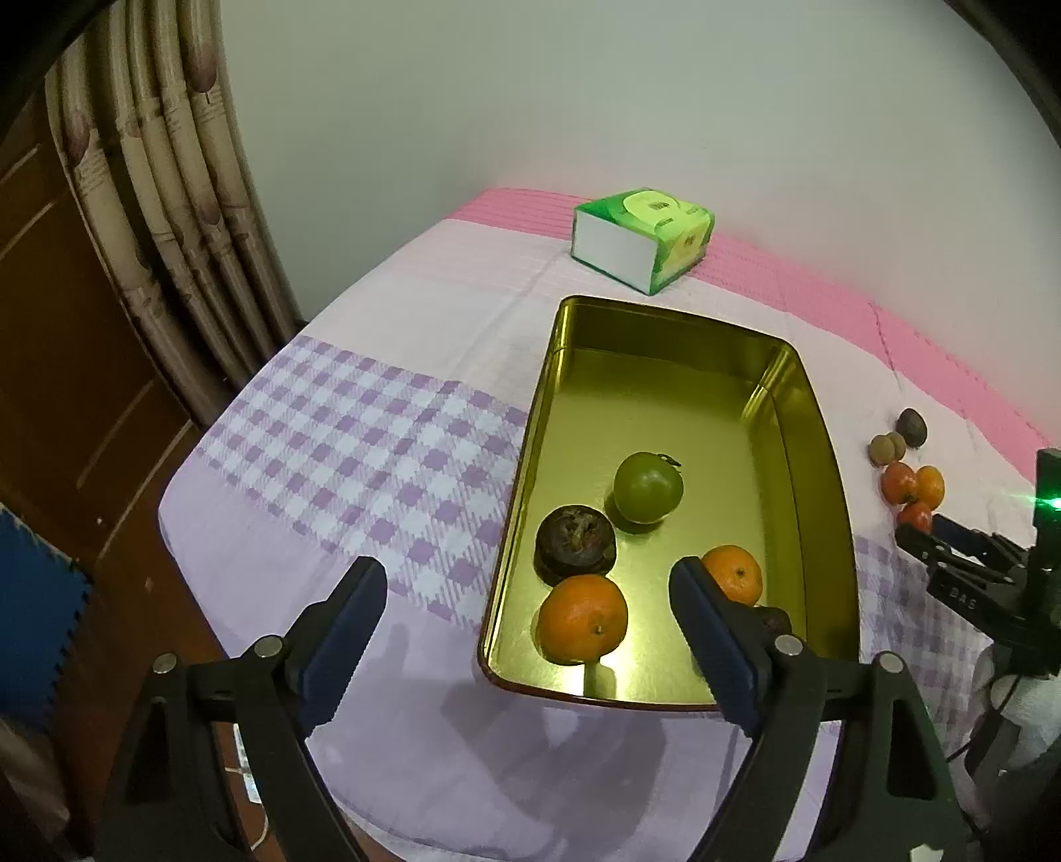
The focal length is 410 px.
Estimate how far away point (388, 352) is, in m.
0.296
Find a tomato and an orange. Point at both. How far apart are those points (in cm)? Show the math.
Tomato: at (650, 489), depth ~ 19.8 cm
Orange: at (583, 612), depth ~ 15.7 cm
Difference across the image ~ 6.0 cm
Depth difference = 19.8 - 15.7 = 4.1 cm
Distance = sqrt(difference across the image**2 + depth difference**2) = sqrt(6.0**2 + 4.1**2) = 7.3 cm
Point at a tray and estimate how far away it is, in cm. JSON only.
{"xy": [720, 396], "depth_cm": 27.3}
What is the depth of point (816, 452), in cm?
20.5
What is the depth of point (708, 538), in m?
0.213
